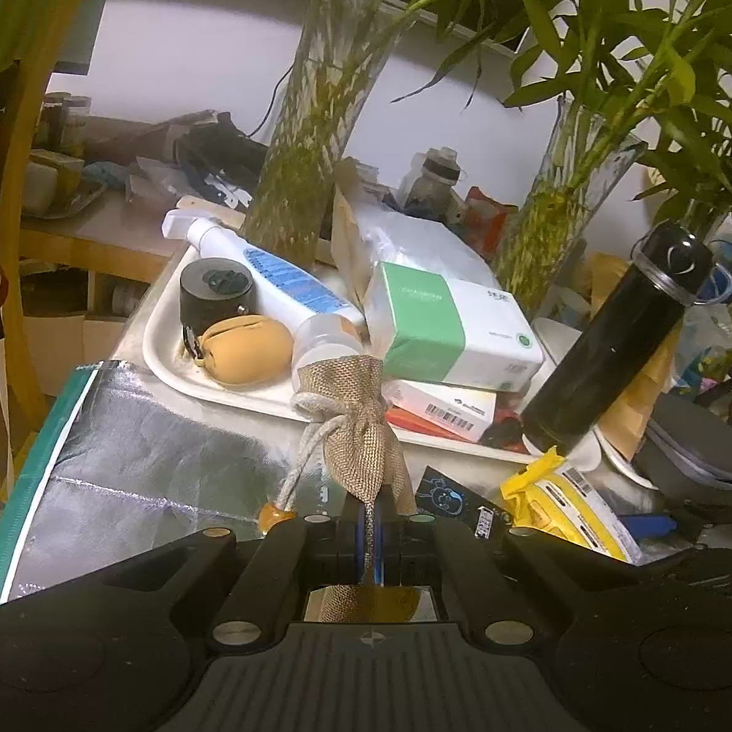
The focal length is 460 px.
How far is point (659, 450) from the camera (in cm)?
39.8
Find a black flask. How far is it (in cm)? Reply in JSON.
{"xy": [662, 280], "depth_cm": 30.2}
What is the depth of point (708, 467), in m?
0.36
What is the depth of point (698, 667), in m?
0.04
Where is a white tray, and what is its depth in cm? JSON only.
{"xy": [166, 359], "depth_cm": 30.6}
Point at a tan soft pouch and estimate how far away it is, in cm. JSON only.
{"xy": [245, 350], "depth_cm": 30.3}
